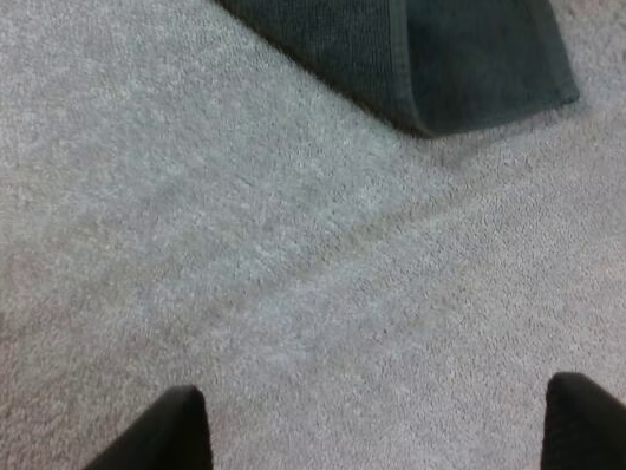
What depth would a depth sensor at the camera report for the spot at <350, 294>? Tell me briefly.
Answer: About 34.6 cm.
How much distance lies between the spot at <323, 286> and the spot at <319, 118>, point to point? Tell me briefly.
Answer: About 8.4 cm, straight-line.
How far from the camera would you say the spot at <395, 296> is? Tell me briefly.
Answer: It's 35.0 cm away.
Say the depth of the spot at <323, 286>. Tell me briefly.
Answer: That's 34.4 cm.
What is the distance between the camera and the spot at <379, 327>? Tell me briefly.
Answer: Its depth is about 34.6 cm.
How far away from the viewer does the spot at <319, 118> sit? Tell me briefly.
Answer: It's roughly 35.8 cm from the lens.
